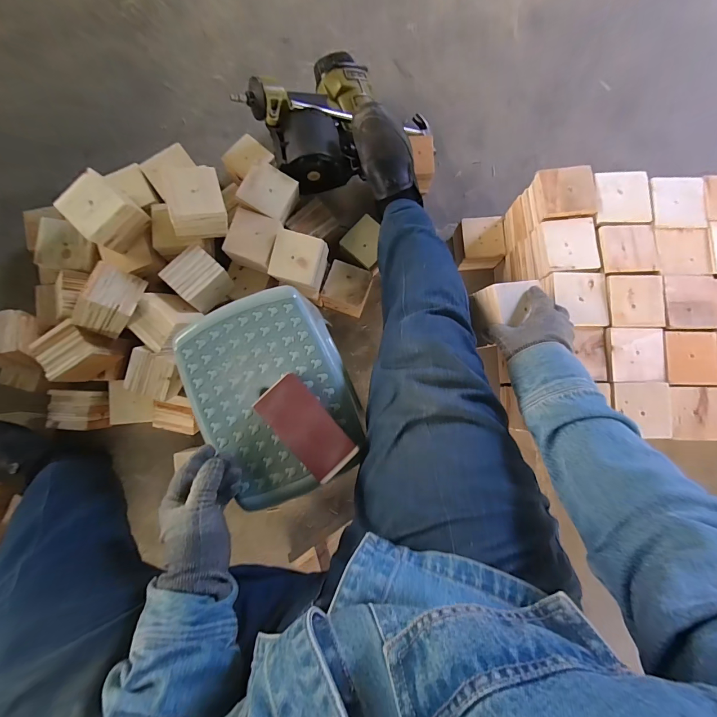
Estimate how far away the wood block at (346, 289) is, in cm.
79.8
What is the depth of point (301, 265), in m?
0.676
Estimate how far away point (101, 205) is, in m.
0.612
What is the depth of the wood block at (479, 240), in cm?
79.5
